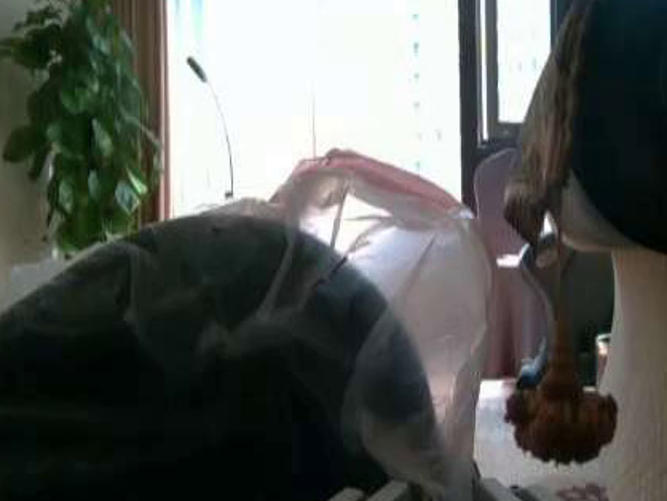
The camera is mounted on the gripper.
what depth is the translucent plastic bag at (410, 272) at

20.7 cm from the camera.

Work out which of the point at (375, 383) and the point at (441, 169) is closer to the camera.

That's the point at (375, 383).

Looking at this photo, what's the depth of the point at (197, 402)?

Roughly 18.8 cm from the viewpoint.

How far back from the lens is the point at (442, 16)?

Looks like 319.9 cm.

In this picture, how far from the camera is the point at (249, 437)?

Around 18.7 cm.

